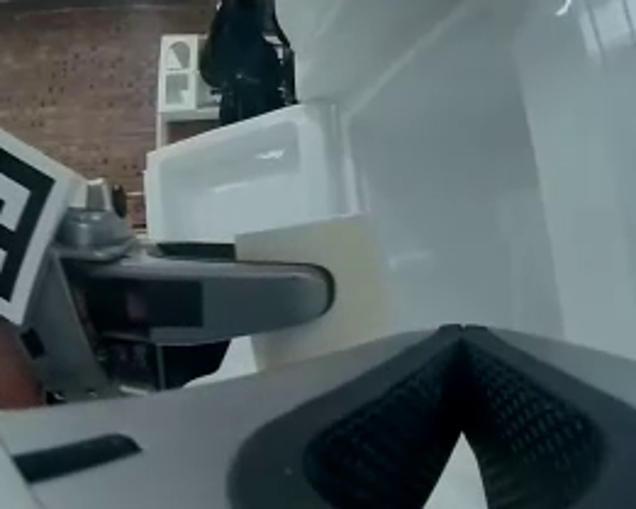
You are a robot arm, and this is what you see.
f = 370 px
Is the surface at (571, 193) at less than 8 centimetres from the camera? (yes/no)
No
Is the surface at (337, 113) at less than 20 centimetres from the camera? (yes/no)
No
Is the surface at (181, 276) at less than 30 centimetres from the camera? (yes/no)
Yes
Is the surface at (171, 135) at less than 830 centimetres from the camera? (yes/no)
Yes
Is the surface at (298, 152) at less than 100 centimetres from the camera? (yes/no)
Yes
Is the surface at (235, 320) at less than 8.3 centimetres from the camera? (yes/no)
No
